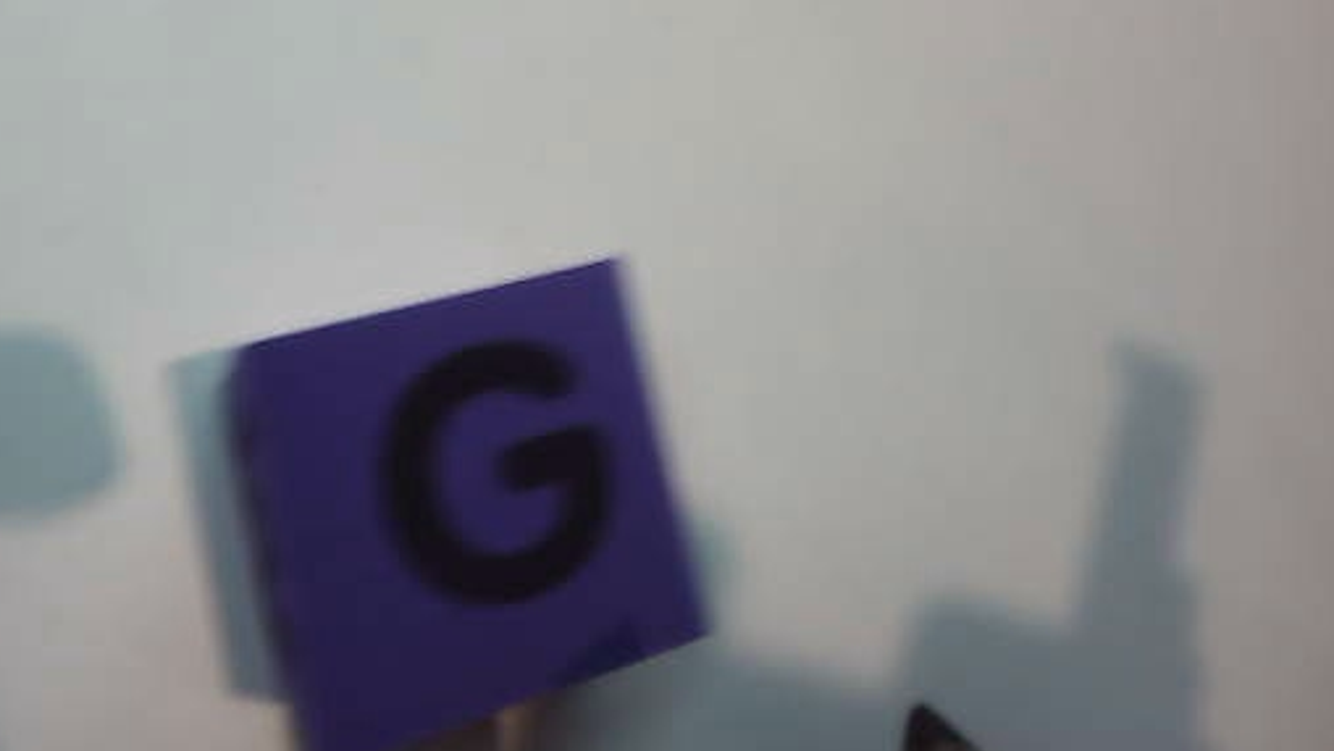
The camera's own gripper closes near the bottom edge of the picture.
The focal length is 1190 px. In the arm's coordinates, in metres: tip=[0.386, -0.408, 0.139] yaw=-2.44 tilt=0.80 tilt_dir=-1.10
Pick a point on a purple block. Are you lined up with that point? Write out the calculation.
Purple block: at (471, 544)
Where the gripper would land if lowered vertically: (353, 702)
Gap right in the image ≈ 0.013 m
Gap up in the image ≈ 0.017 m
Image right, in the arm's axes = (cos(yaw), sin(yaw)) = (cos(-2.44), sin(-2.44)) = (-0.764, -0.645)
Image up, in the arm's axes = (-sin(yaw), cos(yaw)) = (0.645, -0.764)
Move = gap right × image right + gap up × image up = 0.013 × (-0.764, -0.645) + 0.017 × (0.645, -0.764) = (0.001, -0.021) m
Goal = tip + move = (0.386, -0.408) + (0.001, -0.021) = (0.387, -0.429) m
Distance to move = √(0.001² + (-0.021)²) = 0.021 m
Lined up (within 0.02 m)? 0.021 ≥ 0.02, so no
